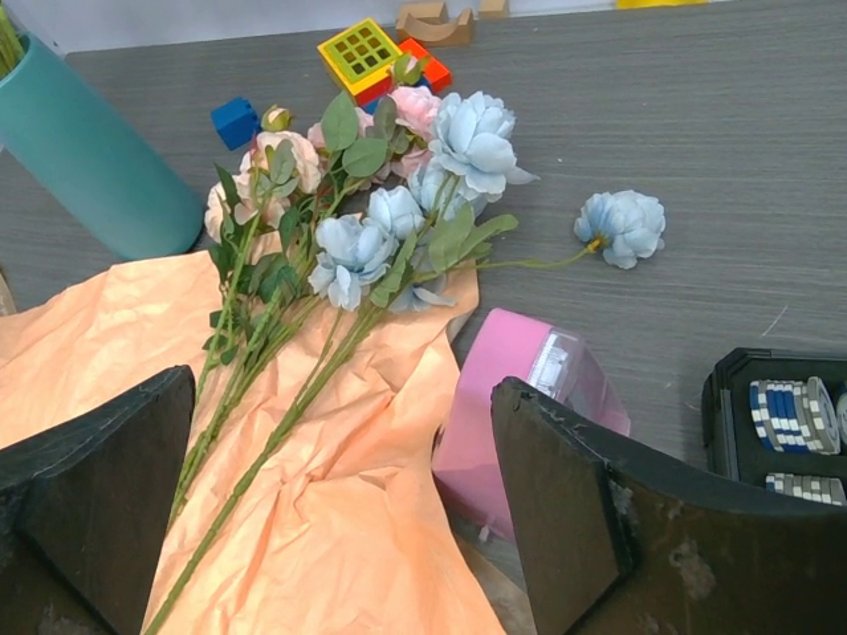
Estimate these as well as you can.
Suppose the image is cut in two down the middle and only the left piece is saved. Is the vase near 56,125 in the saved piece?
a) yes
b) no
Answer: a) yes
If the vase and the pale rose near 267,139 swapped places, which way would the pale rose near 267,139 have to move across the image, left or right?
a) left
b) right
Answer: a) left
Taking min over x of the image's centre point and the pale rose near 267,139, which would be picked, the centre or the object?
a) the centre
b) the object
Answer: b) the object
